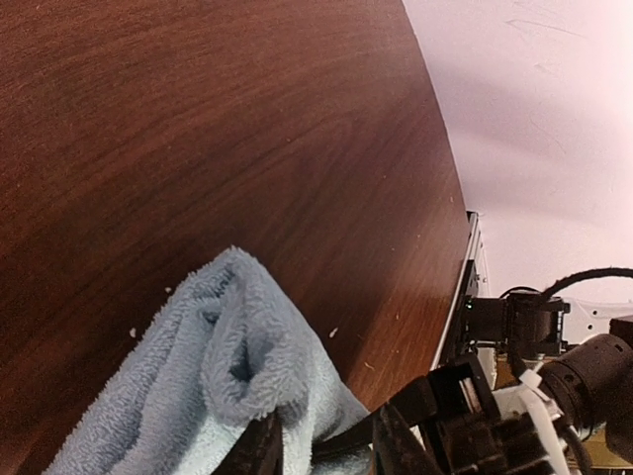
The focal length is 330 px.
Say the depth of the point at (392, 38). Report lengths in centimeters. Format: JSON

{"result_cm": 30.4}

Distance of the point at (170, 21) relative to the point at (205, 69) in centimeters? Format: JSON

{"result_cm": 2.9}

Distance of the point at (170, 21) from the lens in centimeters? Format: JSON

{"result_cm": 11.2}

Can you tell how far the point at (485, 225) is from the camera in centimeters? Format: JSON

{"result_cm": 57.4}

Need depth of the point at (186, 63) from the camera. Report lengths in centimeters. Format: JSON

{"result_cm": 12.1}

